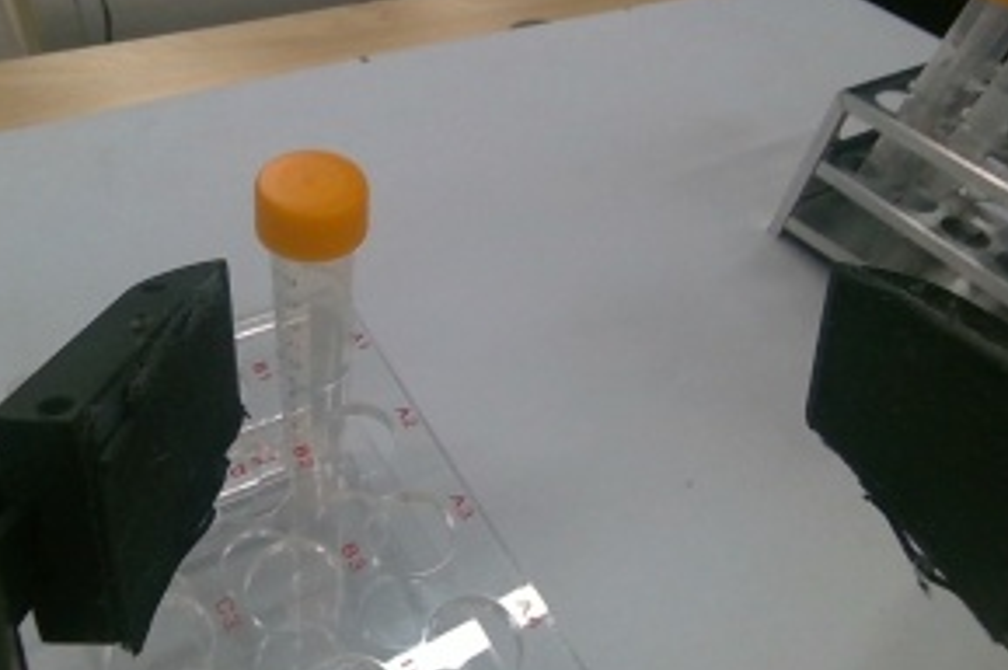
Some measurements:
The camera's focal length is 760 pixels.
The orange cap at (308, 179) measures 2 cm across.
The orange cap at (308, 179) has a depth from the camera of 14 cm.
